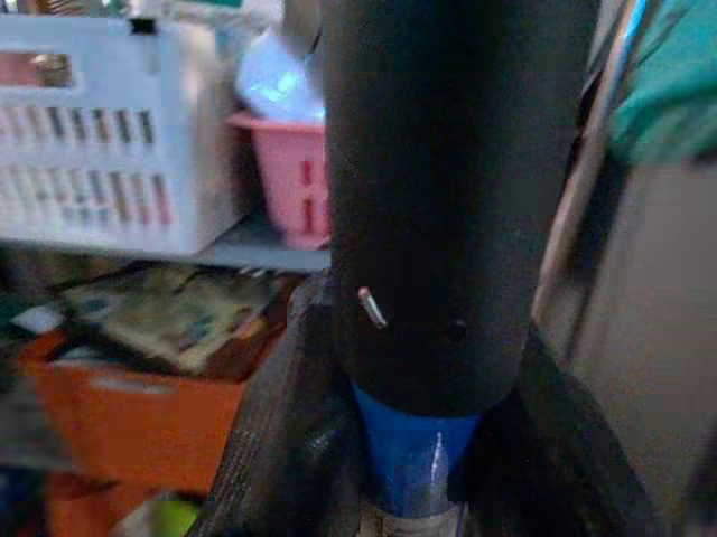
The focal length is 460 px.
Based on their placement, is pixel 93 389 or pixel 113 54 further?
pixel 93 389

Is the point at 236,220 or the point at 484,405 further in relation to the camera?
the point at 236,220

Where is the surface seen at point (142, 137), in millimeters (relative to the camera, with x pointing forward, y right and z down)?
(367, -175, -100)

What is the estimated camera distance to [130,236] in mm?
414

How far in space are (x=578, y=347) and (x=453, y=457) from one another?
0.46 meters

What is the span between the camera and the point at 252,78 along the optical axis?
0.39 metres

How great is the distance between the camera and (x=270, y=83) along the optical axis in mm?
393

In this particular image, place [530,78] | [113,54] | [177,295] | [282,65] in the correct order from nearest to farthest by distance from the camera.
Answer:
[530,78] → [113,54] → [282,65] → [177,295]

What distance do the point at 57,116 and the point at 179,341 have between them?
0.983 feet

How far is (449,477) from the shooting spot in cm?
6.5

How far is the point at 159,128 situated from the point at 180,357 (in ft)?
0.98

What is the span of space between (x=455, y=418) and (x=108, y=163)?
0.41 metres

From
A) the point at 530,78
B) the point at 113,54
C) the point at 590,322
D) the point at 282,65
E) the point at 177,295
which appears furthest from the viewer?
the point at 177,295

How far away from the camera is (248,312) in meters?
0.62

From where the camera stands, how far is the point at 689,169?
1.085 ft

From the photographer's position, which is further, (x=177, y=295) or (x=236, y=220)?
(x=177, y=295)

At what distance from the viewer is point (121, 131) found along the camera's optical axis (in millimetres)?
367

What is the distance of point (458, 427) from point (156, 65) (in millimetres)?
366

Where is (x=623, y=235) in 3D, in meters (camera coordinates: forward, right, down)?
(0.405, 0.237, -0.022)

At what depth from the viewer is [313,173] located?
1.316ft

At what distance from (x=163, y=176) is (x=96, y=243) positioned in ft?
0.34

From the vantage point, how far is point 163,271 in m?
0.69

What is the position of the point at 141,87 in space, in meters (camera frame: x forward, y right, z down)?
(0.349, -0.167, -0.133)
